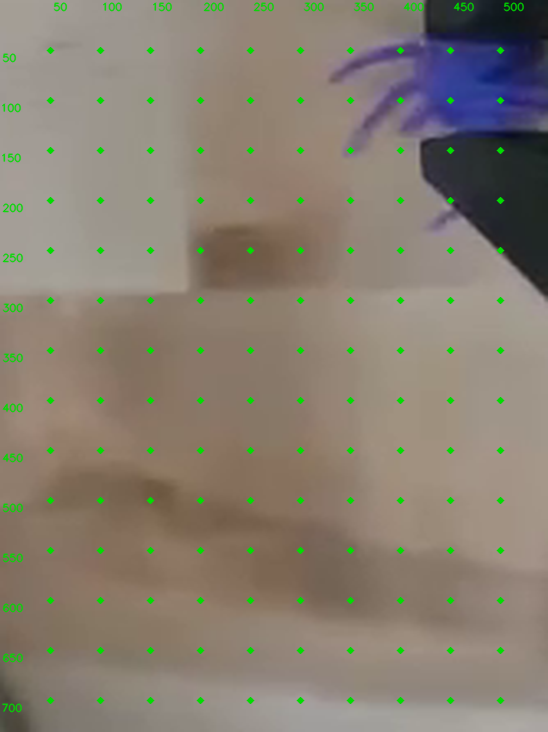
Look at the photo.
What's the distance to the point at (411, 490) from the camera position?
137 millimetres
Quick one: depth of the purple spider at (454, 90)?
123 millimetres
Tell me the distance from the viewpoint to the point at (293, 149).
135 millimetres
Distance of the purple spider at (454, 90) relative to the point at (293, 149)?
23 millimetres
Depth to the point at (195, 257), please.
146 millimetres
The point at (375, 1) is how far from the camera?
125 millimetres
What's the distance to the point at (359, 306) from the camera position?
135 millimetres
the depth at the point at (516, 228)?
81 millimetres
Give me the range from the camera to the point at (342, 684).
149 millimetres
